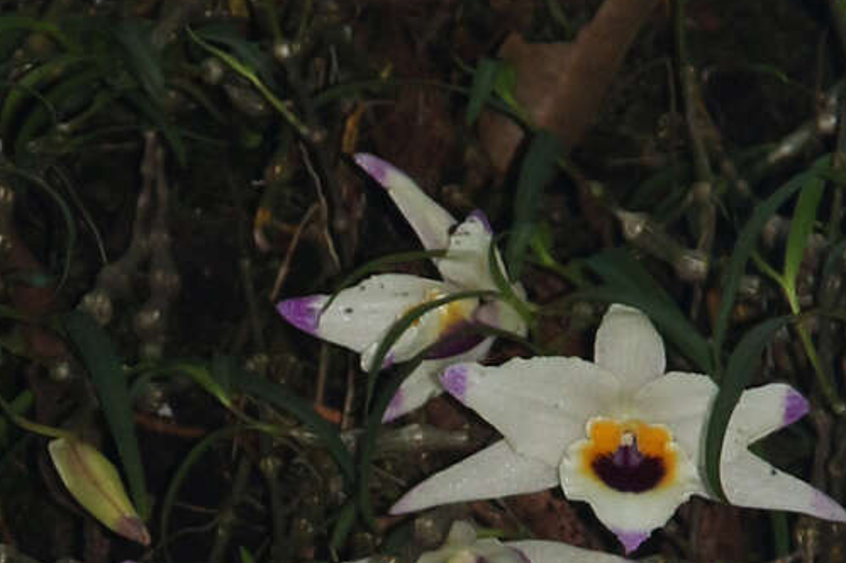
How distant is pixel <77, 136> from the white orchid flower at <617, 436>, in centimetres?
11.2 cm

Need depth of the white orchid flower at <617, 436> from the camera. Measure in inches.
22.6 in

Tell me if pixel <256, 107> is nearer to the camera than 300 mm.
no

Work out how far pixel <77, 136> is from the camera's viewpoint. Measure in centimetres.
60.2 cm

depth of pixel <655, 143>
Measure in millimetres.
627 mm

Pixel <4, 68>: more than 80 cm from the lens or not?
no

